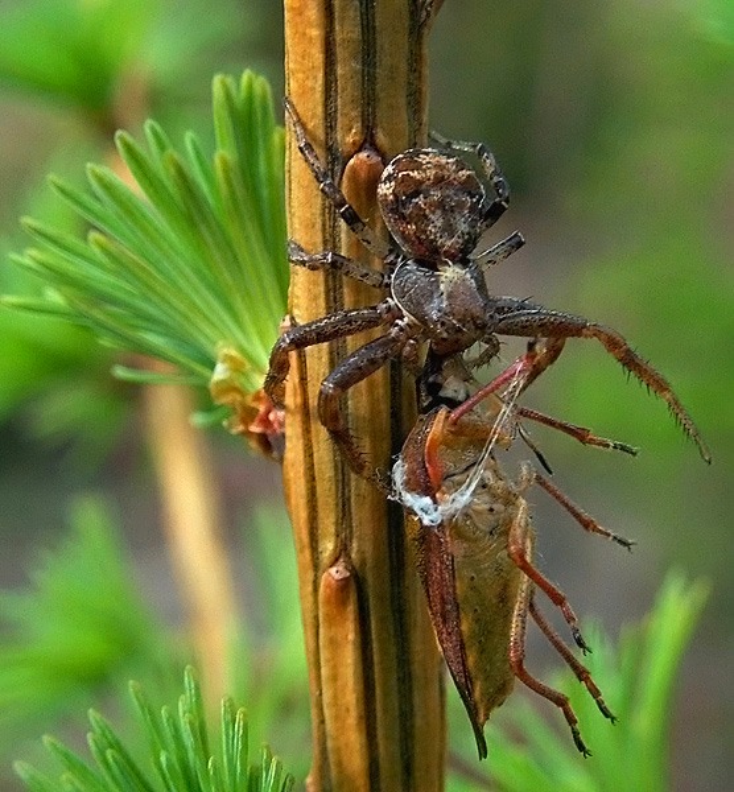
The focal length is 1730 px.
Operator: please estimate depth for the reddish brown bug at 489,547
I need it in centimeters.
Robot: I'd estimate 4.9 centimeters.
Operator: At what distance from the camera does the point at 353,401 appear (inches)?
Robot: Maybe 1.9 inches.
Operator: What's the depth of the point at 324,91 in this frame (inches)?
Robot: About 1.9 inches.
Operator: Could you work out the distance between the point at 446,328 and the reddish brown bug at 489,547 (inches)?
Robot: Looks like 0.3 inches.
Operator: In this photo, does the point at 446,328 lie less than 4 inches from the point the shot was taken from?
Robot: yes
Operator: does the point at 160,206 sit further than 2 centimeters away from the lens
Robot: yes
